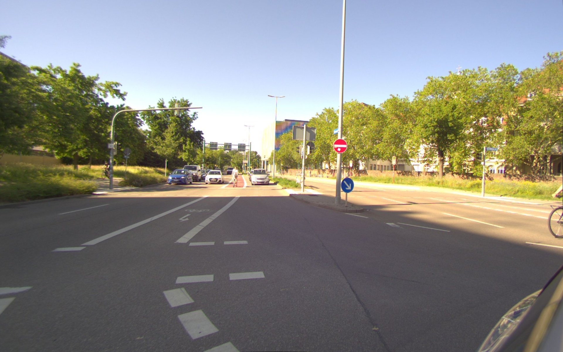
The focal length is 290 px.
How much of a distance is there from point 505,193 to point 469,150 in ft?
96.4

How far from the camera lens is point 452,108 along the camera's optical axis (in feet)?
107

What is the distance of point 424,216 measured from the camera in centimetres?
956

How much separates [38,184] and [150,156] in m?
52.9

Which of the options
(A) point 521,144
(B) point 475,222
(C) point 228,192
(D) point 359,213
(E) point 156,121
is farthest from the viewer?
(E) point 156,121

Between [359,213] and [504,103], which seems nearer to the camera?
[359,213]

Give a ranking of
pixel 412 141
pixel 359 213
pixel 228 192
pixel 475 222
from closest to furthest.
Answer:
pixel 475 222
pixel 359 213
pixel 228 192
pixel 412 141

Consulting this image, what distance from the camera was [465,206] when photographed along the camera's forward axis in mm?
12836

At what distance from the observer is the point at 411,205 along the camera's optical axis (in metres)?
12.8

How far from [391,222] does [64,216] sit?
997 centimetres

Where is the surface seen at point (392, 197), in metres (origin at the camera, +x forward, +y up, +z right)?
(16.40, -1.36, 6.46)

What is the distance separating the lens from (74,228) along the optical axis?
731 centimetres

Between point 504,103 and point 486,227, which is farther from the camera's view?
point 504,103

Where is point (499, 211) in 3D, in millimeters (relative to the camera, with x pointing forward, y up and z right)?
(11050, -1435, 8403)

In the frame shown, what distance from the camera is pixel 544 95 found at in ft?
121

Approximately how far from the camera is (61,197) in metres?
13.9

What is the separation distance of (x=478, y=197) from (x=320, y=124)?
59009 mm

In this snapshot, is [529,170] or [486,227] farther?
[529,170]

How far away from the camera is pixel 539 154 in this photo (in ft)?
143

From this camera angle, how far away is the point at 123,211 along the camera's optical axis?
10.2 metres

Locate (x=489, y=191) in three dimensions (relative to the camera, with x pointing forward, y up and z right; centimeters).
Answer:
(2304, -148, 1676)

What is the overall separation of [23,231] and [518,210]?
16166 mm

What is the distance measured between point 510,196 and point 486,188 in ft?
15.5
